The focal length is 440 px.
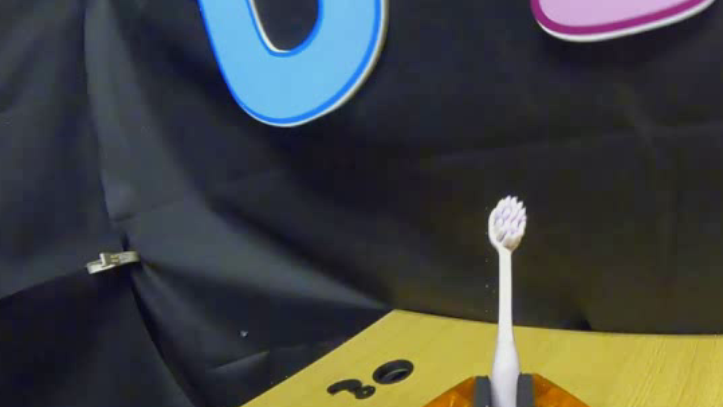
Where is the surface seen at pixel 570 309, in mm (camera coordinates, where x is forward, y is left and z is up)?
(381, -203, -124)

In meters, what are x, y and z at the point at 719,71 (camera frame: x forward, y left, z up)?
(0.179, -0.206, 0.092)

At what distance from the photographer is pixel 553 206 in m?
0.32

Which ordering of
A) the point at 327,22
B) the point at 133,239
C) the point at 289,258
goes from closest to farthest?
1. the point at 327,22
2. the point at 289,258
3. the point at 133,239

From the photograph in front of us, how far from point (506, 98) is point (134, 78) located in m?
0.69

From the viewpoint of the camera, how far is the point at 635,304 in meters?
0.32

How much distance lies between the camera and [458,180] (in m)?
0.37

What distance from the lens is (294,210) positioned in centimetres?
56.4

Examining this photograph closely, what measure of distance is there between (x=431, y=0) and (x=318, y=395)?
0.47 m

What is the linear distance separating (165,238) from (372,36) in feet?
2.08

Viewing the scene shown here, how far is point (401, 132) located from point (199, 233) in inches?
19.43

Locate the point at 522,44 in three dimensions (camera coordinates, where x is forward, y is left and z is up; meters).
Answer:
(0.261, -0.104, 0.124)

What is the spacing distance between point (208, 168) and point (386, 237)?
0.34 meters

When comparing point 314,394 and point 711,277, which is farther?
point 314,394

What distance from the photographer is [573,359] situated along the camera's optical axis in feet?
1.20

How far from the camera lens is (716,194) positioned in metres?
0.22

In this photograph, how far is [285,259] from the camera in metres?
0.64

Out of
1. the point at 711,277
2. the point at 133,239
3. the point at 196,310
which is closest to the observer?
the point at 711,277

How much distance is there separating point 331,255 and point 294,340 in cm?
21.8

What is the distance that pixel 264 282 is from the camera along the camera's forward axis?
675mm

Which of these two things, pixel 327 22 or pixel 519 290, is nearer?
pixel 327 22

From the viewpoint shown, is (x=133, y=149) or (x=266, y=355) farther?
(x=133, y=149)

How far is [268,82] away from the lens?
452mm
